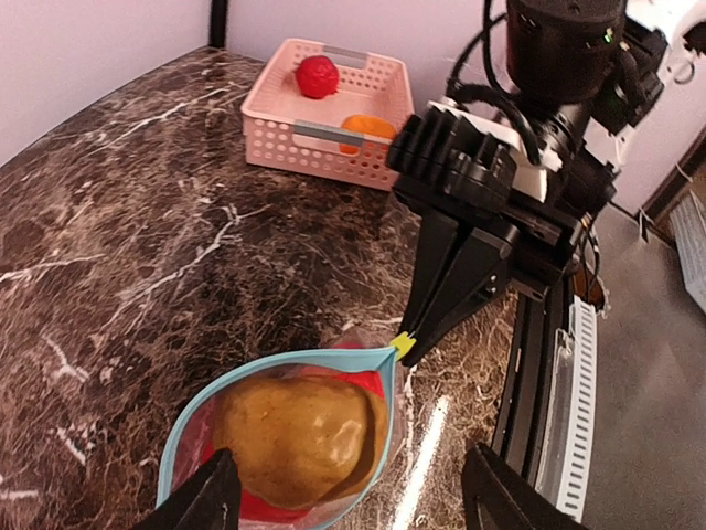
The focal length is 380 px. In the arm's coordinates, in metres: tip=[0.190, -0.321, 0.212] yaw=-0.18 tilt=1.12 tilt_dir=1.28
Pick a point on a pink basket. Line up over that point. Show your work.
Pink basket: at (295, 133)
Where the gripper would land: (319, 489)
Error right in the image ≈ -0.032 m
Error up in the image ≈ 0.355 m
Image right, in the arm's axes = (cos(yaw), sin(yaw)) = (cos(-0.18), sin(-0.18)) = (0.984, -0.179)
Image up, in the arm's axes = (-sin(yaw), cos(yaw)) = (0.179, 0.984)
Move = error right * image right + error up * image up = -0.032 * (0.984, -0.179) + 0.355 * (0.179, 0.984) = (0.032, 0.355) m
Target = tip + move = (0.190, -0.321) + (0.032, 0.355) = (0.222, 0.034) m
Length of the move = sqrt(0.032^2 + 0.355^2) = 0.356 m
Lined up before moving (within 0.02 m)? 0.356 >= 0.02, so no
